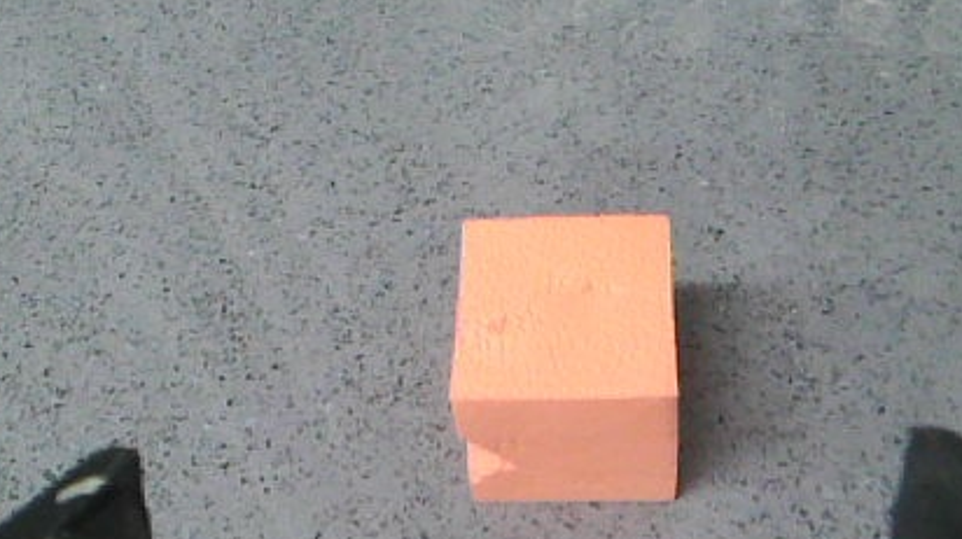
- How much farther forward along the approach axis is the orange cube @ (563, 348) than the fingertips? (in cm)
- Approximately 16.9 cm
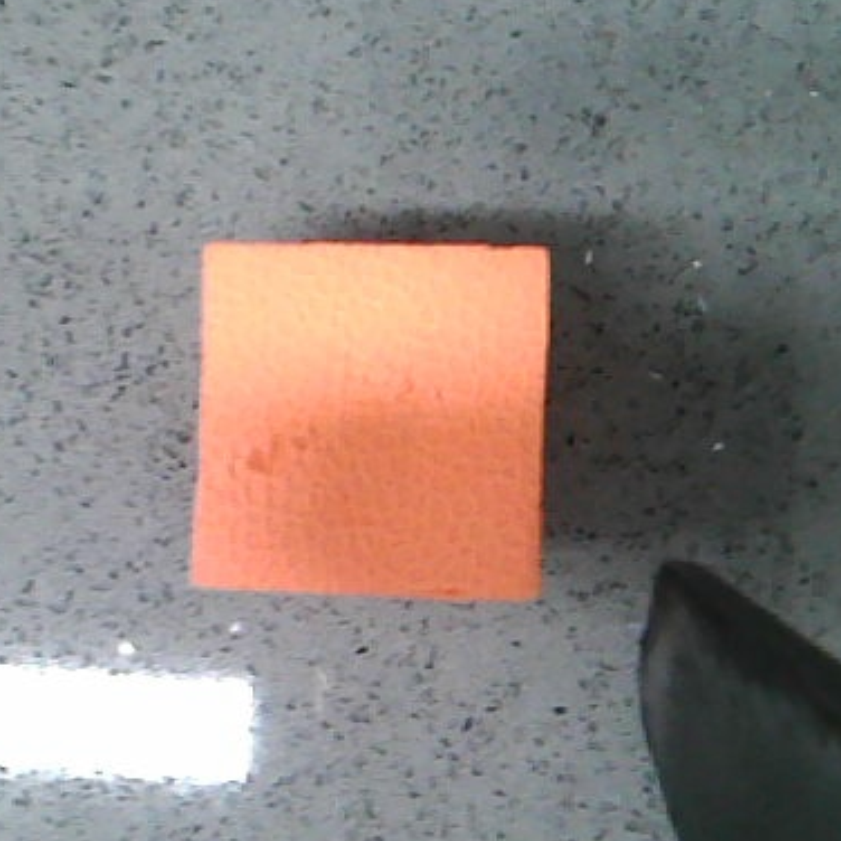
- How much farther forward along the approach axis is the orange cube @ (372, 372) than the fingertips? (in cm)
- Approximately 7.8 cm
